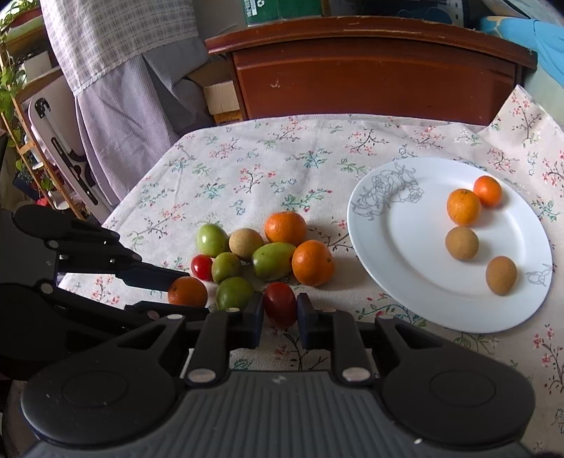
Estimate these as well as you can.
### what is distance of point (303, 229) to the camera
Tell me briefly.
Approximately 8.3 inches.

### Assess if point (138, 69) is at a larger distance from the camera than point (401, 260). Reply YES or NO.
YES.

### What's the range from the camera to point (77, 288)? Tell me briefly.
9.0 inches or so.

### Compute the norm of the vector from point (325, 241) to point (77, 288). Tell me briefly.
10.8 inches

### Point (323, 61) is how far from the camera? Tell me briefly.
Roughly 11.9 inches from the viewpoint.

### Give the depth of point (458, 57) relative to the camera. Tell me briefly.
Roughly 8.8 inches.

